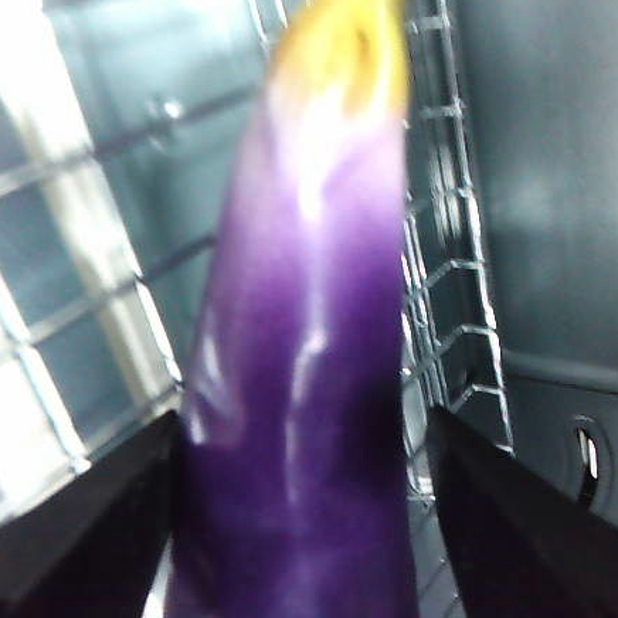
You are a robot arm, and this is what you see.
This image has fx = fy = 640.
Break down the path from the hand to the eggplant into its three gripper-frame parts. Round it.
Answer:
0.00m to the left; 0.00m down; 0.02m back
